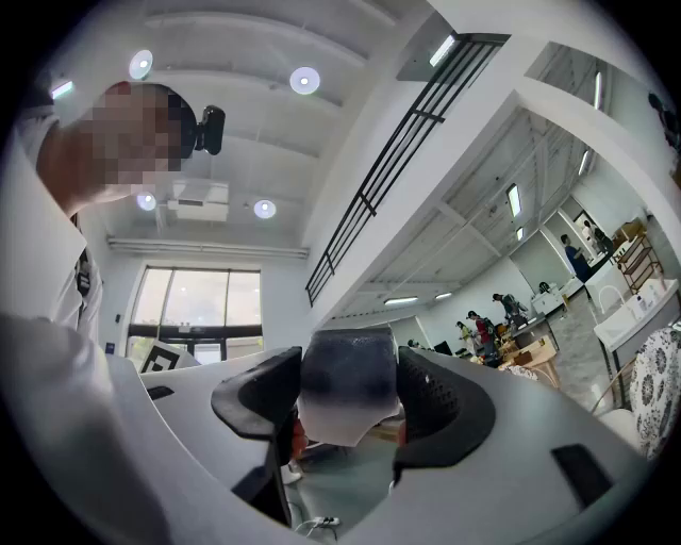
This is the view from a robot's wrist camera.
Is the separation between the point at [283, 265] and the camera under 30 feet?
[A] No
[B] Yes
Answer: [B] Yes
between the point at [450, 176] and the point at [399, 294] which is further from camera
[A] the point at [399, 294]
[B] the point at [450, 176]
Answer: [A] the point at [399, 294]
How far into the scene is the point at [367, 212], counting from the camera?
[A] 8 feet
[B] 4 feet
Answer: [A] 8 feet
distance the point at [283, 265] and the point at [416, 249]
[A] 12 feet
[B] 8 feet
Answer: [A] 12 feet
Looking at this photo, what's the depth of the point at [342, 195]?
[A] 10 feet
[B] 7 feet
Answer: [A] 10 feet
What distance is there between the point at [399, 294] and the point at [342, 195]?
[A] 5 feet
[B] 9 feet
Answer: [B] 9 feet
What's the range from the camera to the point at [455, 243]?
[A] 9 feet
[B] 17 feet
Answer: [A] 9 feet
